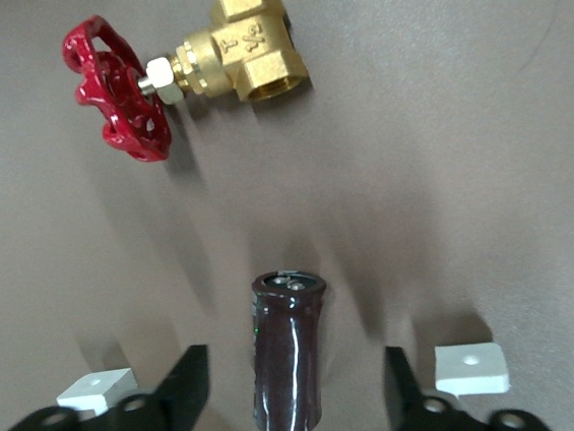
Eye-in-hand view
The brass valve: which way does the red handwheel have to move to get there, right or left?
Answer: right
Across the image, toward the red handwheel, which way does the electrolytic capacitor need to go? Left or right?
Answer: left
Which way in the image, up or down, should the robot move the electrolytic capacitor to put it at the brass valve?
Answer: up
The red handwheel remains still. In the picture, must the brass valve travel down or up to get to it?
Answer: down
